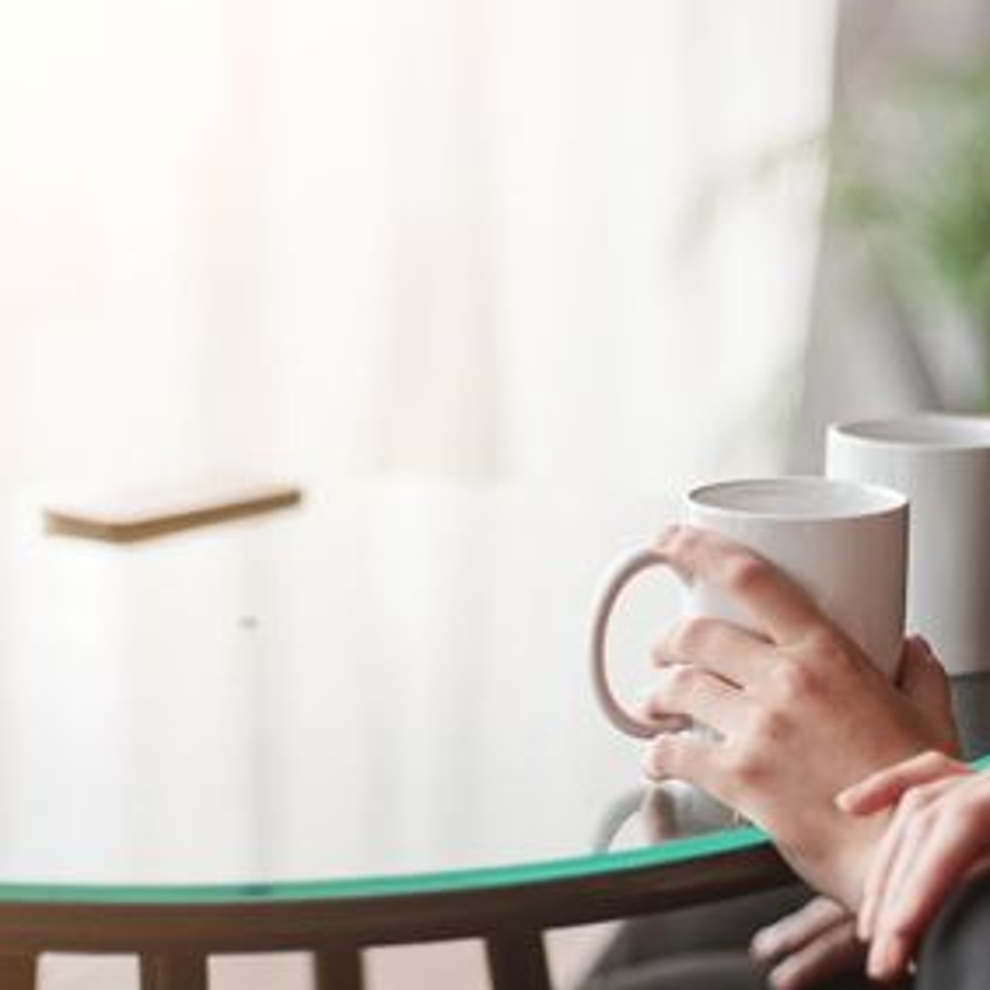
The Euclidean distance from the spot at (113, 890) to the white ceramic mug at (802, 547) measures 0.27 m.
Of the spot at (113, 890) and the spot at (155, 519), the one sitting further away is the spot at (155, 519).
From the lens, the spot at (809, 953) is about 1.46 m away.
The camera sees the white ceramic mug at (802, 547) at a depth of 1.18 m.
